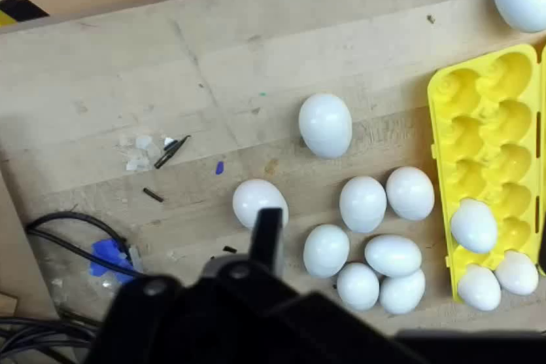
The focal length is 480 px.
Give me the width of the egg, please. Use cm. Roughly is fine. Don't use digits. Five centimetres.
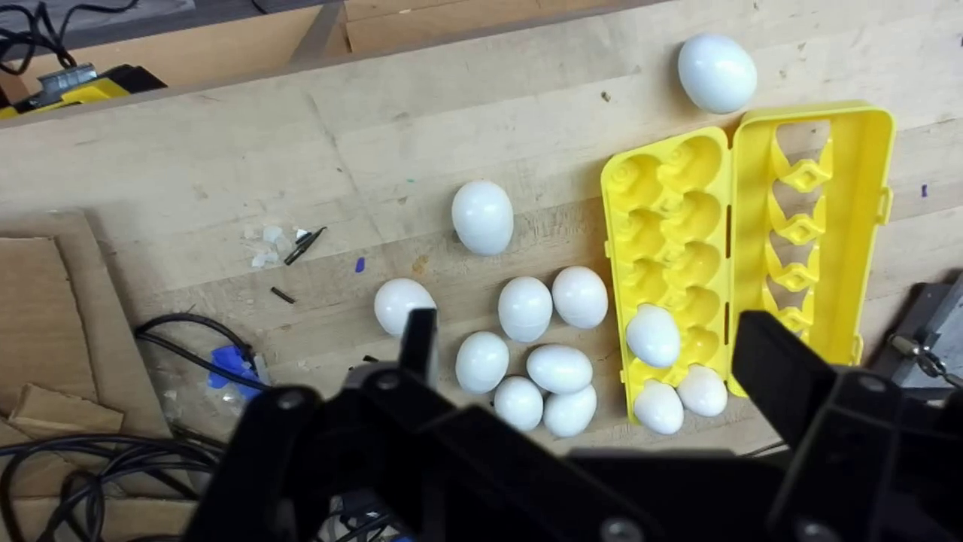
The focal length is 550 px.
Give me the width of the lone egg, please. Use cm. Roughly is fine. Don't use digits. Five centimetres.
